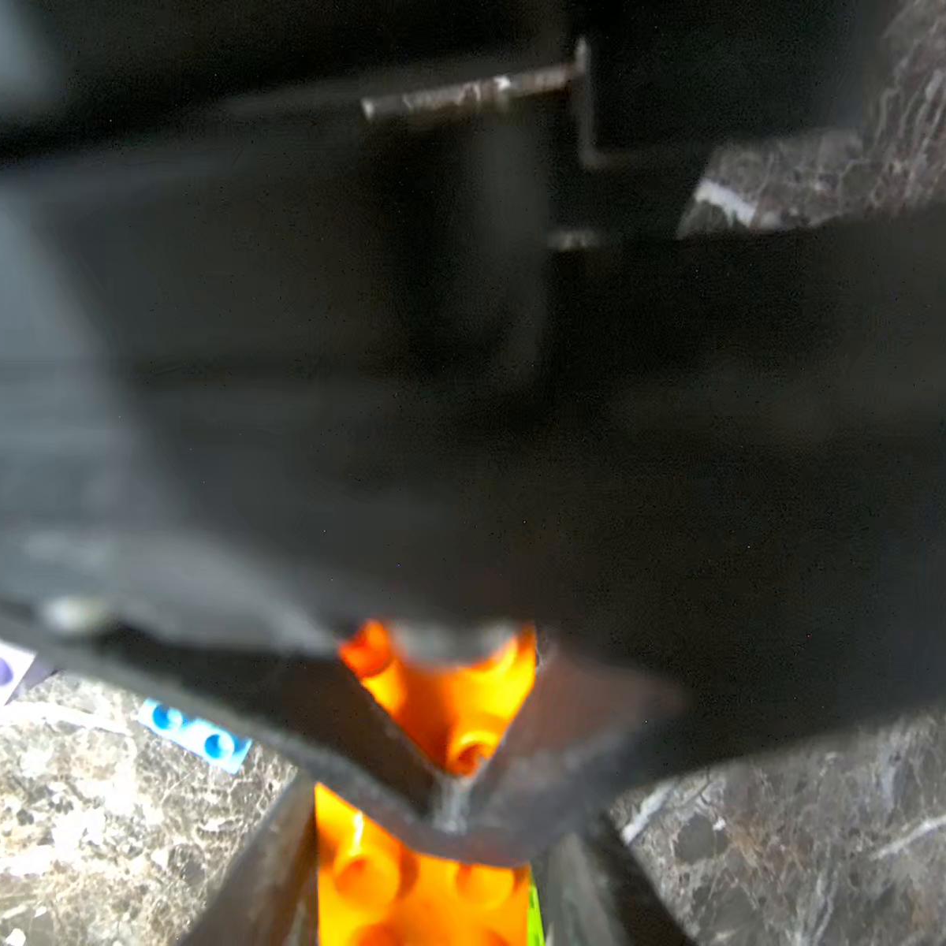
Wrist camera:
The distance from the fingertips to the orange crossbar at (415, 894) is two centimetres.
